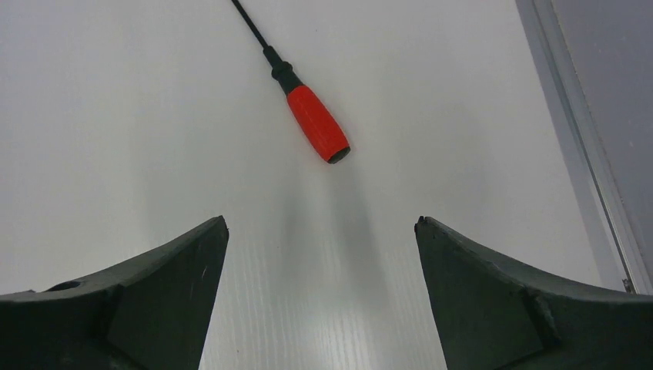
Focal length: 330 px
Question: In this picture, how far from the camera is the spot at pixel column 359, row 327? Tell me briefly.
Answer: 218 mm.

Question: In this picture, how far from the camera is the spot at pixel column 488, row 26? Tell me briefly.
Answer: 270 mm.

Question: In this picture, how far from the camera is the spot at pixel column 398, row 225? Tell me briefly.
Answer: 233 mm.

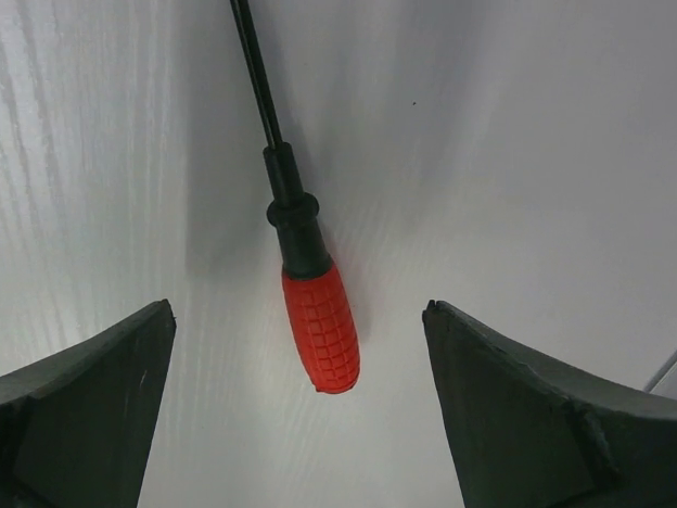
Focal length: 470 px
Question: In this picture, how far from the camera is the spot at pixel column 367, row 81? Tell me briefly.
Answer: 136 mm.

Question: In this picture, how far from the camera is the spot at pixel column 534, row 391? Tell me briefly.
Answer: 83 mm.

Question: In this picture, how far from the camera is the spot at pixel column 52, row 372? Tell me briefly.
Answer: 84 mm.

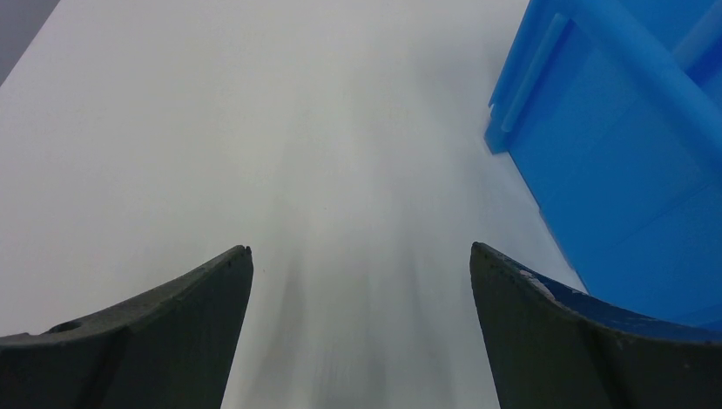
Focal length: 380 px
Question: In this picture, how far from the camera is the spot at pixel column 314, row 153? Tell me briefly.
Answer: 241 mm.

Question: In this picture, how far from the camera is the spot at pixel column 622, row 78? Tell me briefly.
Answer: 135 mm.

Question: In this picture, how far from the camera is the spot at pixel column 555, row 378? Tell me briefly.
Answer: 82 mm.

